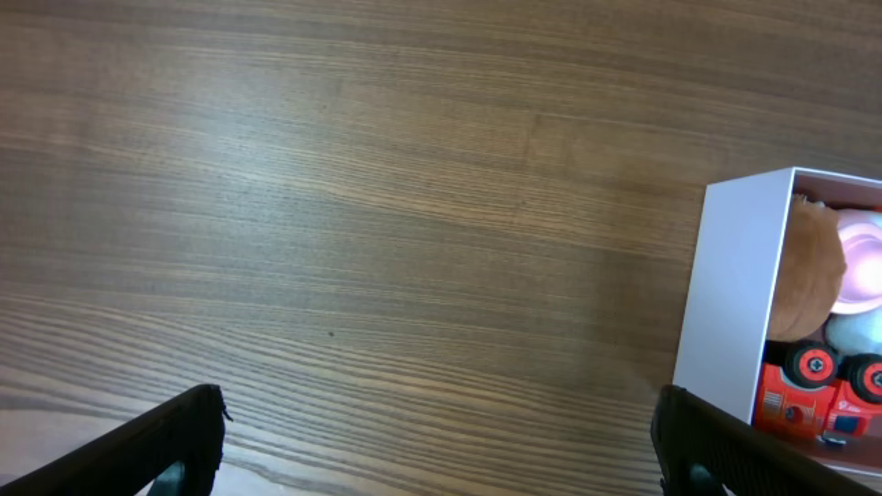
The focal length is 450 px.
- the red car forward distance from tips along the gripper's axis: 0.170 metres.
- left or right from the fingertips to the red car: Right.
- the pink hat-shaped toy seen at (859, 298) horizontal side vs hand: Right.
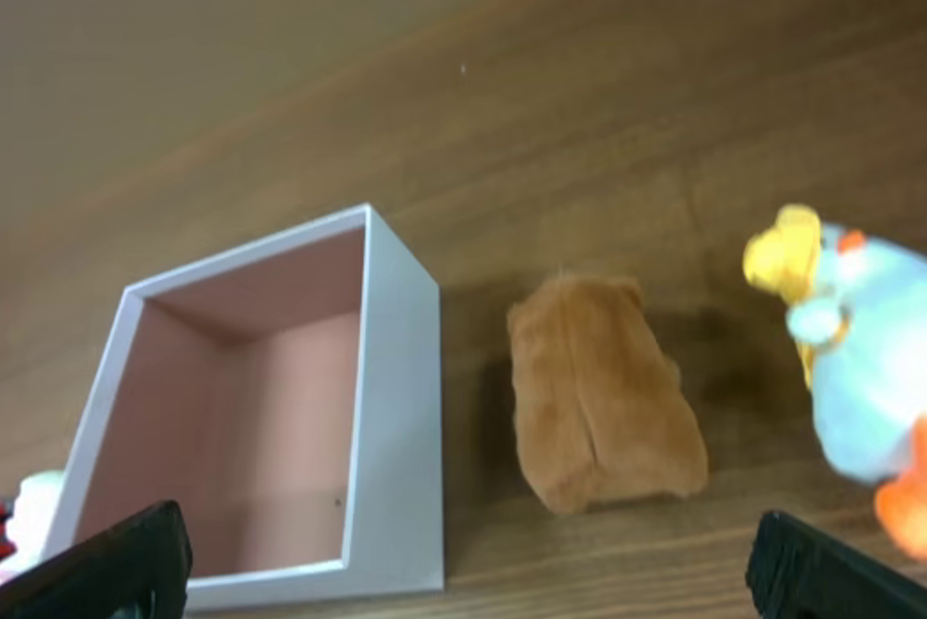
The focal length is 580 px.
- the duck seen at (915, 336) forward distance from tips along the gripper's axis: 0.113 metres.
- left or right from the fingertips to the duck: Right.
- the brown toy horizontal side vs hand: Right.
